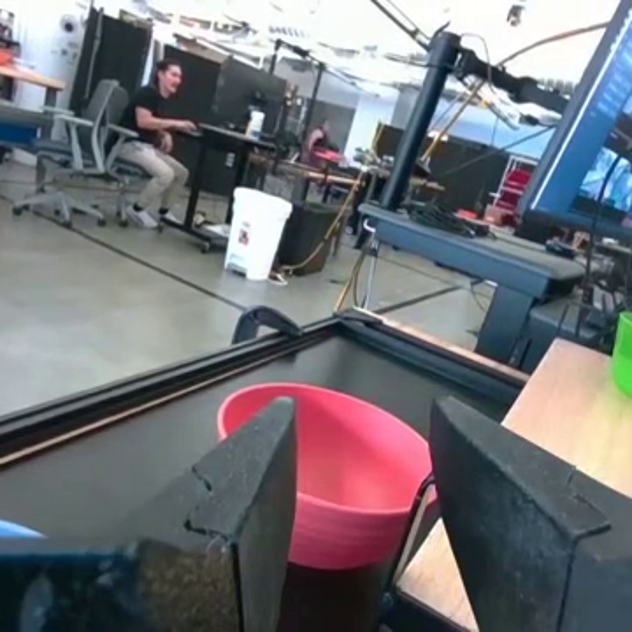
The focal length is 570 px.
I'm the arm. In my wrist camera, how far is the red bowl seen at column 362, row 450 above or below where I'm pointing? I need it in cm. down 18.1
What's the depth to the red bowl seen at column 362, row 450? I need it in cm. 42.7
